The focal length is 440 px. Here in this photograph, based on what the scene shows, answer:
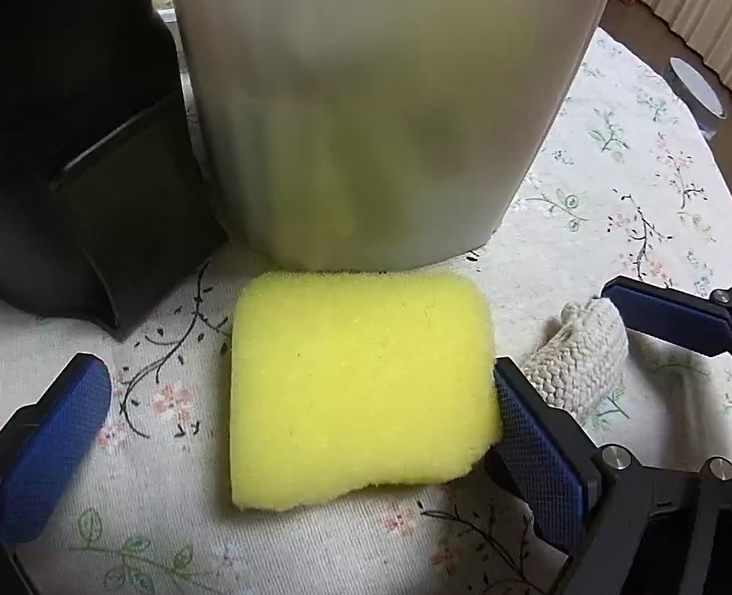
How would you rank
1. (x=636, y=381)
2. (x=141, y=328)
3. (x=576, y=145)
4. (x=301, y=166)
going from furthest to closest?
(x=576, y=145) → (x=636, y=381) → (x=141, y=328) → (x=301, y=166)

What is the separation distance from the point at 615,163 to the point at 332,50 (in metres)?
0.20

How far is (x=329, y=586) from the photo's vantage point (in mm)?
97

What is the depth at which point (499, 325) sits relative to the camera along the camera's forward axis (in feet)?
0.47

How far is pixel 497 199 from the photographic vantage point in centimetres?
13.1

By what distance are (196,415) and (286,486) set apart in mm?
38

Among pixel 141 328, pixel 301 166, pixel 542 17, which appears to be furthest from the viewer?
pixel 141 328

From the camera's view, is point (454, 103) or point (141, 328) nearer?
point (454, 103)

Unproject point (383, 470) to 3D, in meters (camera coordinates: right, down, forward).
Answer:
(0.005, 0.038, 0.092)

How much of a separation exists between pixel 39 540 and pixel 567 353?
155 mm

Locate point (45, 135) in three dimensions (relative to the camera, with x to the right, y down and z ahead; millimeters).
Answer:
(-61, -30, 64)

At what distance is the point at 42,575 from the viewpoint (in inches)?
3.03

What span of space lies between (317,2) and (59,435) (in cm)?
10.1

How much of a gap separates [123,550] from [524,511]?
111 millimetres

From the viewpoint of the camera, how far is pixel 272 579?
0.10m

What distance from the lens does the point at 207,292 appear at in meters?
0.12

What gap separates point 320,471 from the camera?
0.09 metres

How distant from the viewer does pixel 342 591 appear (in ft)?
0.32

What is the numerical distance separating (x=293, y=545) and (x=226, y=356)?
55mm

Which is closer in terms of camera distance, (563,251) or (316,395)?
(316,395)

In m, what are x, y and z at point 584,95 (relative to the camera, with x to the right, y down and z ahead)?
(0.141, -0.117, 0.231)

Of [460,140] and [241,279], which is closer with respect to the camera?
[460,140]

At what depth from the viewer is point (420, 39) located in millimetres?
71
